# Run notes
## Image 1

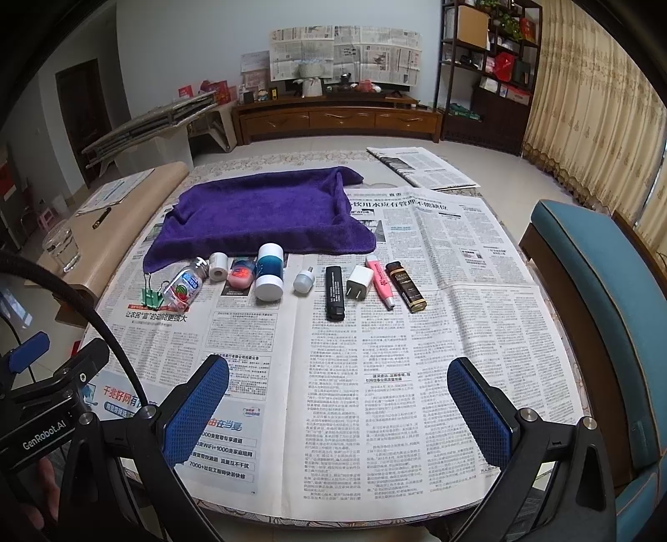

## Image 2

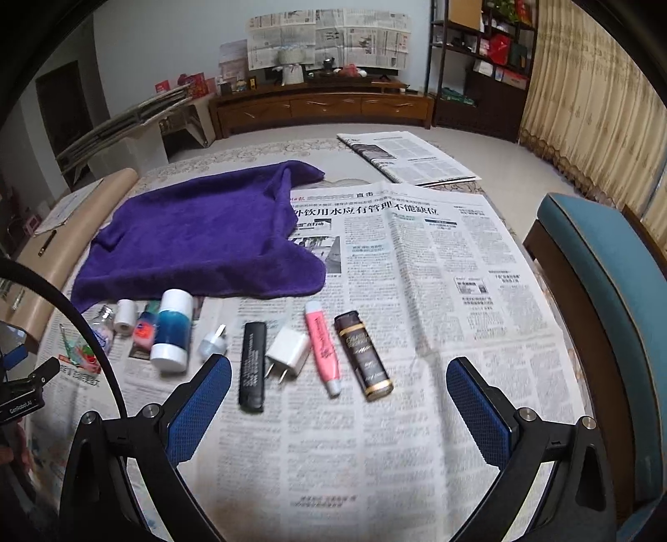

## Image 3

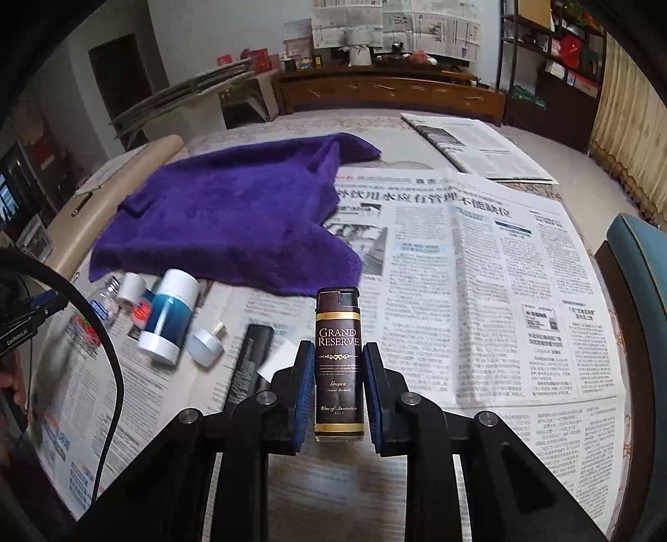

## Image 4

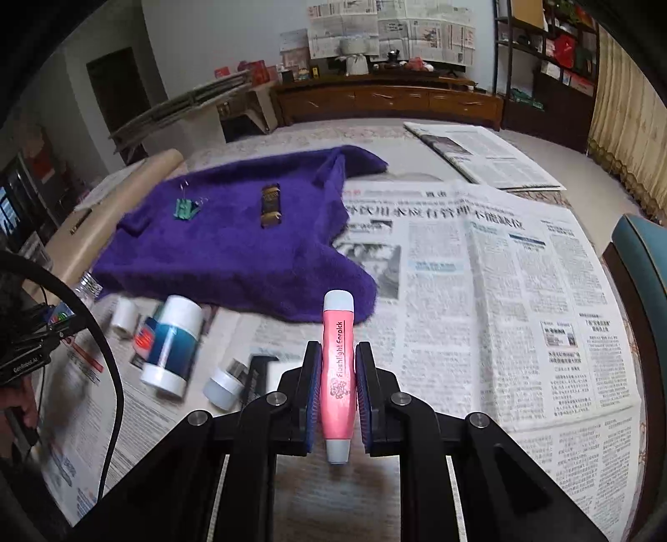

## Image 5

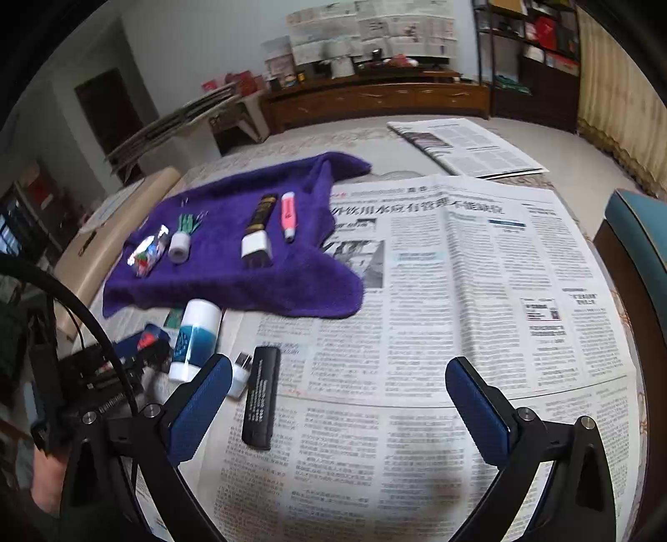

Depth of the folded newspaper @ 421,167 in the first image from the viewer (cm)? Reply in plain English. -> The depth is 59.3cm.
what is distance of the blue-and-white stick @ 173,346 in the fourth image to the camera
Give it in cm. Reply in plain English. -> Looks like 15.7cm.
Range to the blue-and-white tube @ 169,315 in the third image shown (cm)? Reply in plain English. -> 16.8cm or so.
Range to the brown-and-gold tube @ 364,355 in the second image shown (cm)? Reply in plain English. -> Close to 20.6cm.
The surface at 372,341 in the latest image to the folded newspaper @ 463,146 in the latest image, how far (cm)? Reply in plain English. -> They're about 37.6cm apart.
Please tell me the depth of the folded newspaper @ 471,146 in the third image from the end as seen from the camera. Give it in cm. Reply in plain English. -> 34.1cm, roughly.
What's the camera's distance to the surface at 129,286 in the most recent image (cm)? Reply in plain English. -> 24.6cm or so.
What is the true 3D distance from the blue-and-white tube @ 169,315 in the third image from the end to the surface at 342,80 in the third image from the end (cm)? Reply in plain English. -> I'd say 205.8cm.
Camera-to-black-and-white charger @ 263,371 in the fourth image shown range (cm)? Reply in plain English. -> Around 15.8cm.
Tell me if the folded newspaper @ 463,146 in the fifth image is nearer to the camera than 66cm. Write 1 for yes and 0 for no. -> 1
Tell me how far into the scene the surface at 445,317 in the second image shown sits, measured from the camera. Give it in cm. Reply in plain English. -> Approximately 22.8cm.
